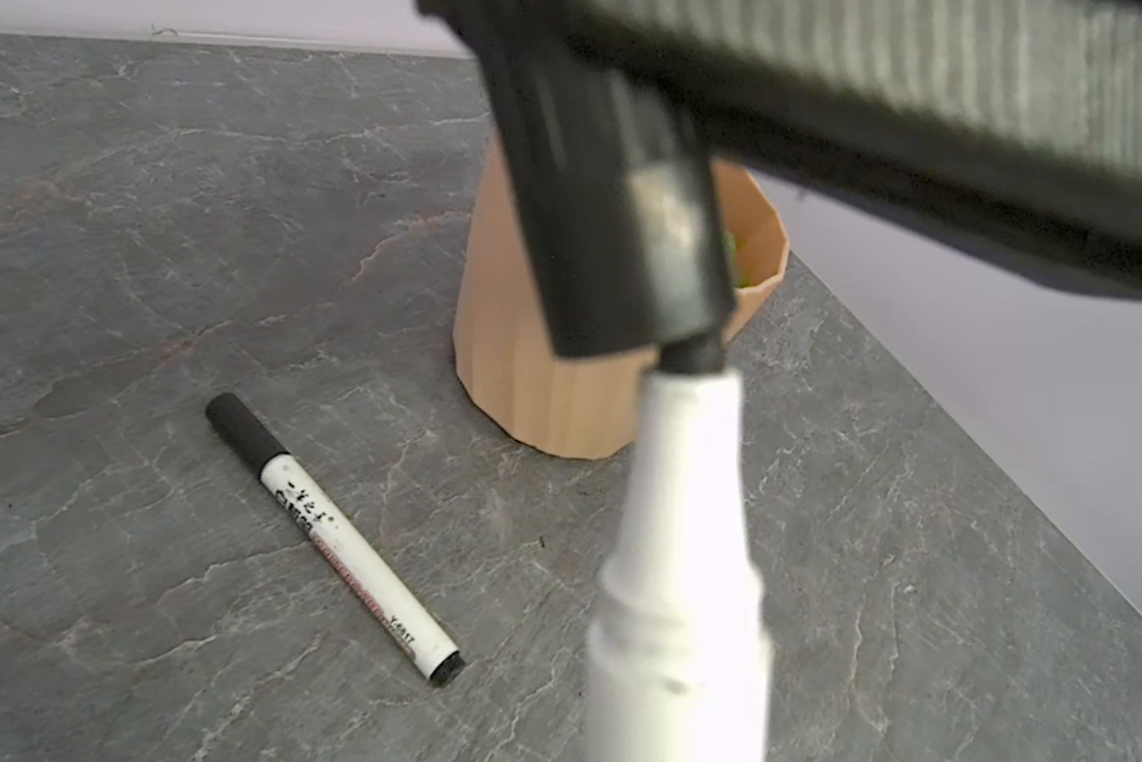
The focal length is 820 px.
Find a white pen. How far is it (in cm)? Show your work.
Location: (363, 570)
Edges: (216, 396), (453, 676)
Size in the image = √((453 - 216)² + (676 - 396)²) = 367 px
Physical size ≈ 13.7 cm
Distance = focal length × physical size / size in the image = 820 × 13.7 / 367 = 30.6 cm
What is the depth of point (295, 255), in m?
0.398
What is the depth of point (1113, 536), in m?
0.630
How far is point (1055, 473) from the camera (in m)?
0.642
